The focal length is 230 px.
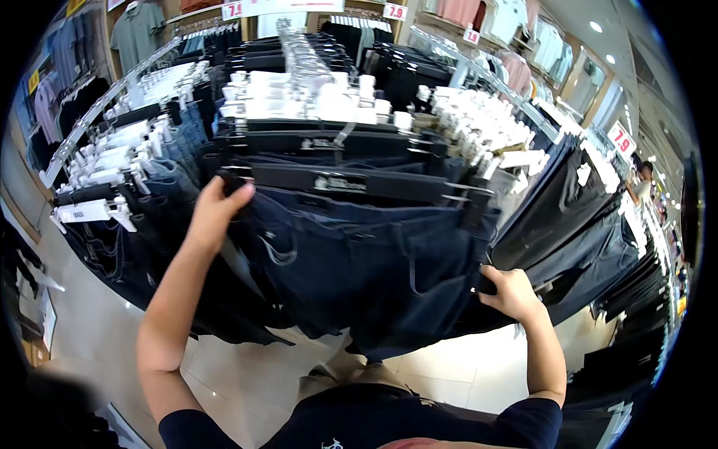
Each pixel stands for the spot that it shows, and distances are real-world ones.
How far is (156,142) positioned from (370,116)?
0.41 m

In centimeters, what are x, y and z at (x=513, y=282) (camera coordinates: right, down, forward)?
(25.6, 11.0, 27.4)

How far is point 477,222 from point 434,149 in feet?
0.36

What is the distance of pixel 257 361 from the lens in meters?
0.99

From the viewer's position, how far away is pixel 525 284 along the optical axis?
0.27 metres

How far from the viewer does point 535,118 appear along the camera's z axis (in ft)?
1.05

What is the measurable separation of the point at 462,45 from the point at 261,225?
2.65m

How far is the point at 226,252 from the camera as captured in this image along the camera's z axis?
0.51 meters

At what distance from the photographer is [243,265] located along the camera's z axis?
0.59 meters

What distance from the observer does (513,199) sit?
51.4cm

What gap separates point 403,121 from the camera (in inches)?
12.92

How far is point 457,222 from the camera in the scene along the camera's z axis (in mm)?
248

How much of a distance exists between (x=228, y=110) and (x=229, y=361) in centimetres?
124.4

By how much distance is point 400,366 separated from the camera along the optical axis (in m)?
1.15

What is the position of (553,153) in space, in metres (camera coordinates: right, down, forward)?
(1.148, -0.323, 0.860)

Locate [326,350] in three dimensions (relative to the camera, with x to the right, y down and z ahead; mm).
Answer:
(-123, 801, 1147)
